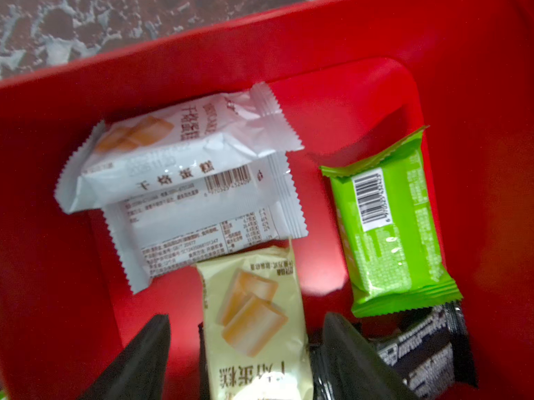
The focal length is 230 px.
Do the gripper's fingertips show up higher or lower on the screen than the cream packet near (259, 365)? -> higher
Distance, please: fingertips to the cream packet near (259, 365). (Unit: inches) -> 0.8 inches
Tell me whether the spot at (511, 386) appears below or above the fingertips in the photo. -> below
